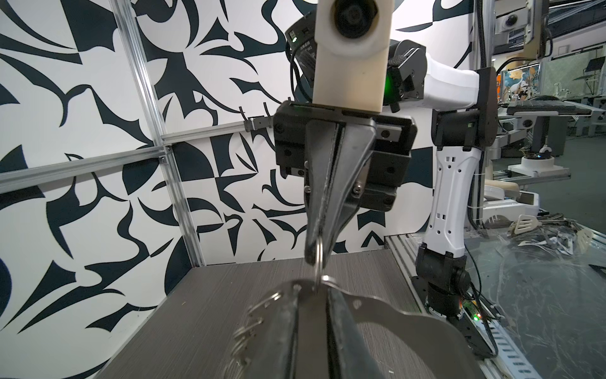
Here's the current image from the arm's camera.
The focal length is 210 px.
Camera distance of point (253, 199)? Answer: Depth: 77.2 cm.
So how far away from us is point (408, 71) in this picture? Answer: Roughly 24.3 cm.
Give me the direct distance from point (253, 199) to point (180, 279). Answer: Just about 37.3 cm.
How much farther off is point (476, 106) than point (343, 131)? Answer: Point (476, 106) is farther by 25.5 cm.
